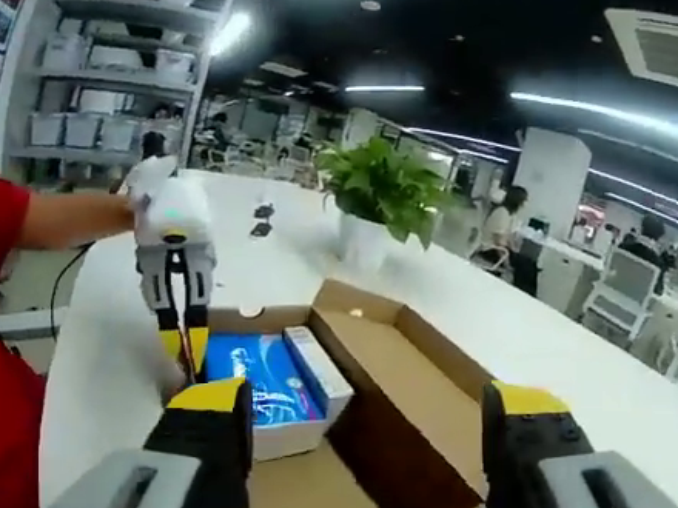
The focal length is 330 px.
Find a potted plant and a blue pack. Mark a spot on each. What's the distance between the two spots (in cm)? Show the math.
Potted plant: at (384, 190), depth: about 74.8 cm
Blue pack: at (258, 357), depth: about 30.9 cm
Offset across the image: about 29.2 cm
Depth offset = 74.8 - 30.9 = 43.9 cm
Straight-line distance = sqrt(offset across the image^2 + depth offset^2) = sqrt(29.2^2 + 43.9^2) = 52.7 cm
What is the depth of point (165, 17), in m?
1.54
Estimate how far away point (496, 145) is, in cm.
487.3
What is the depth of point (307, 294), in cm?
61.4
